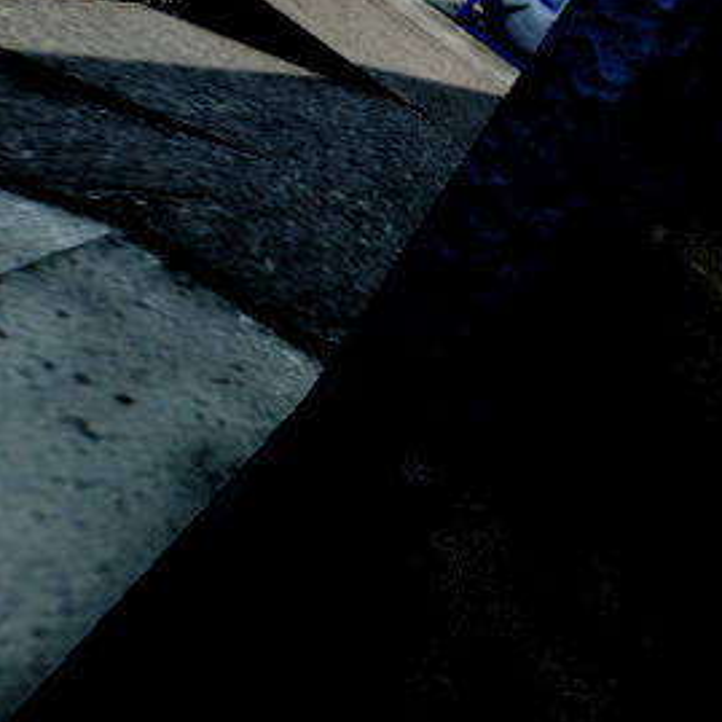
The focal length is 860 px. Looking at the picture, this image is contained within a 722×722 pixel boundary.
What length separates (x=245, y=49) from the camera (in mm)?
6958

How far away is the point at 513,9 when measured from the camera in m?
17.8

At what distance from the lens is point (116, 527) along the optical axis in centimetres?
217

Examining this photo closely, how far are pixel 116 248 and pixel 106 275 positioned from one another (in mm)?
190

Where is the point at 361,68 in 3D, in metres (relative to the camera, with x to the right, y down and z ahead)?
(0.06, -2.45, 7.24)

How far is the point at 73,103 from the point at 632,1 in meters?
4.28

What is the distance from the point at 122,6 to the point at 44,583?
577 centimetres

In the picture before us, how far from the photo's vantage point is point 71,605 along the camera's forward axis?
195cm

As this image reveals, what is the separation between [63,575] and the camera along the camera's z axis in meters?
2.00

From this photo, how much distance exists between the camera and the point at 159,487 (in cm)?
234

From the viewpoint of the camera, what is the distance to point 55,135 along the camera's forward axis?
4.06m

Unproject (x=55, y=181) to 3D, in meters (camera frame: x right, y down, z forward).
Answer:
(-1.08, -0.68, 3.53)

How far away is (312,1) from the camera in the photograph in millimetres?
8317

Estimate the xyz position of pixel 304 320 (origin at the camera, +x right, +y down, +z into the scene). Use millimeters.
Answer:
(-178, -161, 3384)

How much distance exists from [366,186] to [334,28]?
140 inches

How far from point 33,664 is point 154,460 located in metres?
0.67

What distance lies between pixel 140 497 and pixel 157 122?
289 cm

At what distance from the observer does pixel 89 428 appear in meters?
2.39
